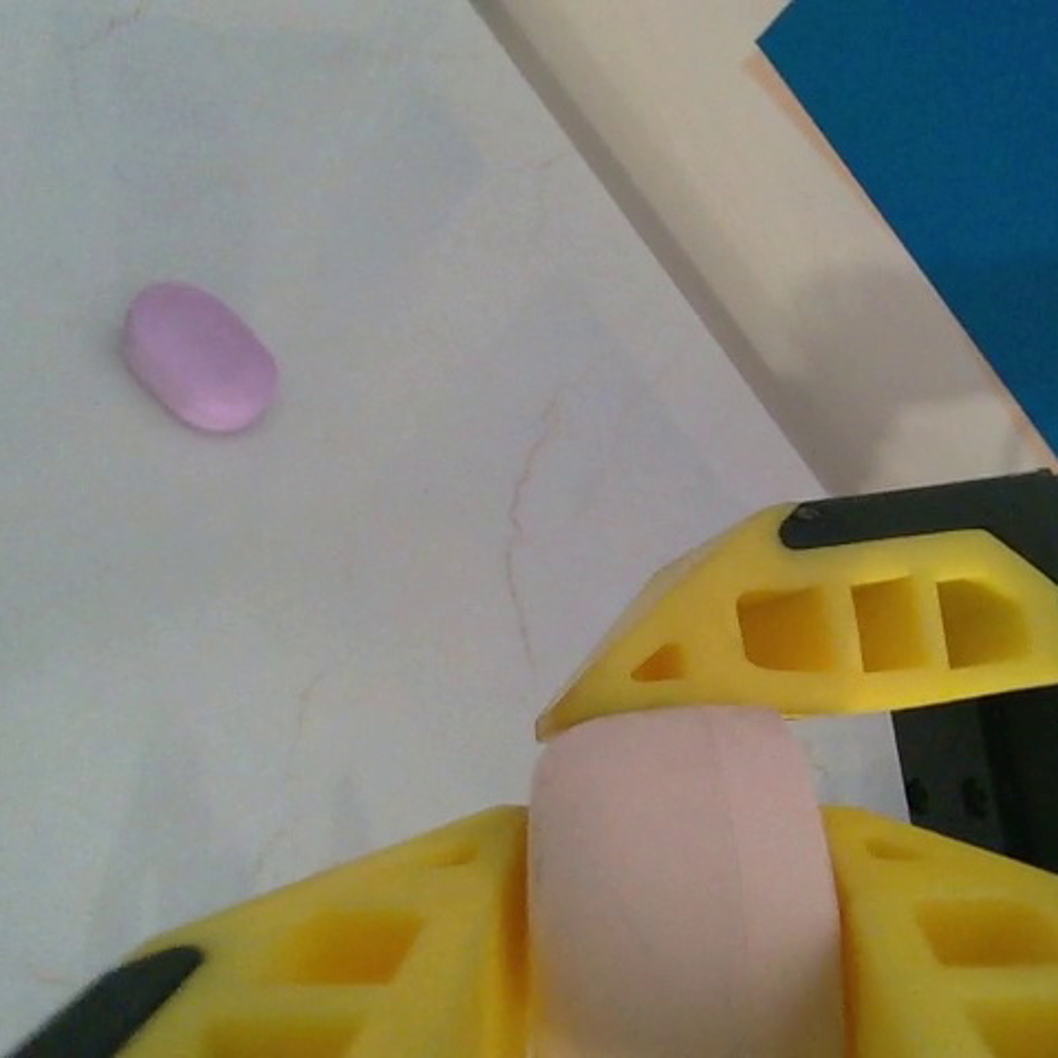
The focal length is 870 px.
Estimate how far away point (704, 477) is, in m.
0.545
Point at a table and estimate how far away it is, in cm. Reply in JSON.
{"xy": [283, 706], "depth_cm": 30.8}
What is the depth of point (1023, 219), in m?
0.576
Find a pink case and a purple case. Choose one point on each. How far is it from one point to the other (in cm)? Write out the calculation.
Pink case: pixel (679, 948), depth ≈ 6.9 cm
Purple case: pixel (201, 362), depth ≈ 32.2 cm
Gap in the image plane ≈ 19.7 cm
Depth gap = 32.2 − 6.9 = 25.3 cm
Straight-line distance = √(gap in the image plane² + depth gap²) = √(19.7² + 25.3²) = 32.1 cm
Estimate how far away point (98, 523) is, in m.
0.296
